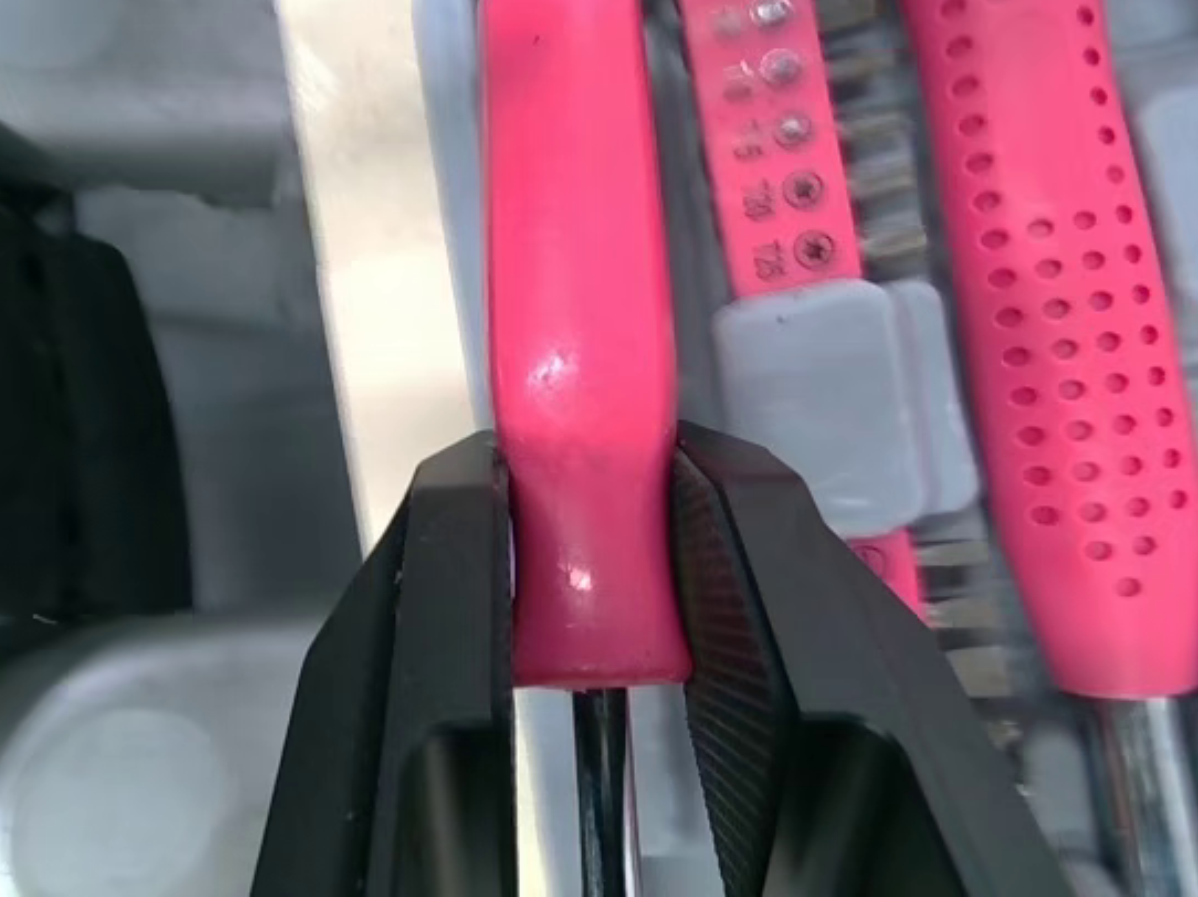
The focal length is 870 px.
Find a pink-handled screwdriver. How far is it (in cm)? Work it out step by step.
Location: (578, 277)
Edge pixels: (498, 426), (674, 416)
Size in pixels = √((674 - 498)² + (426 - 416)²) = 176 px
Physical size ≈ 1.8 cm
Depth = focal length · physical size / size in pixels = 870 · 1.8 / 176 = 8.9 cm
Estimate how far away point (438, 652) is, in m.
0.062
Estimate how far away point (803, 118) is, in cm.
10.7
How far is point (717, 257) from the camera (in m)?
0.113
